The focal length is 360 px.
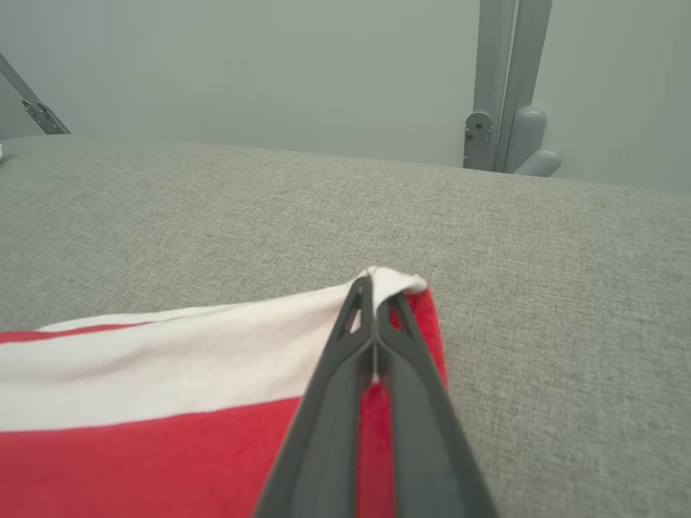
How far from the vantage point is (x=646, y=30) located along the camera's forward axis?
0.902 ft

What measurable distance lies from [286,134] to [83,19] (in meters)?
0.349

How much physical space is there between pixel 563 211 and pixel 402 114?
30.2 centimetres

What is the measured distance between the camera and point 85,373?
146mm

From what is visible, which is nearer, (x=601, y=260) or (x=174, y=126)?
(x=601, y=260)

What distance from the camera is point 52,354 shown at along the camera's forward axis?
152 millimetres

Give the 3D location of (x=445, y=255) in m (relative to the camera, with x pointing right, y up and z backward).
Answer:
(0.046, 0.001, -0.160)

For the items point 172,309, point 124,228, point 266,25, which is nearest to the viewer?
point 172,309

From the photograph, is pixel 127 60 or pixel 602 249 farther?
pixel 127 60

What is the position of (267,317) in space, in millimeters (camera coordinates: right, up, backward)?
(-31, -24, -145)

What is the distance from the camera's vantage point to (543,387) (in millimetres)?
117

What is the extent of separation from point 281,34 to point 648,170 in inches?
17.04

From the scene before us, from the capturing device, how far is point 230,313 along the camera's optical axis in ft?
0.494

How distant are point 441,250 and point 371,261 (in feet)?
0.108

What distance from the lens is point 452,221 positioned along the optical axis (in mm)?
175

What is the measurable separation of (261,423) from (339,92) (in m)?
0.415

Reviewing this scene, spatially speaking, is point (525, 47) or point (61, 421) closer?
point (61, 421)

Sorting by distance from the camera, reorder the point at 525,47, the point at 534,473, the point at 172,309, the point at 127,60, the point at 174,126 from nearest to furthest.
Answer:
the point at 534,473 → the point at 172,309 → the point at 525,47 → the point at 127,60 → the point at 174,126

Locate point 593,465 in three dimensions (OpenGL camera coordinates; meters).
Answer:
(0.075, -0.062, -0.101)

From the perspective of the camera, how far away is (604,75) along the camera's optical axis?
0.310 m

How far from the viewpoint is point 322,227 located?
18.8 centimetres

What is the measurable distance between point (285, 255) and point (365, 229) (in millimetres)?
42

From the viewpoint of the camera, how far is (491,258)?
0.510ft
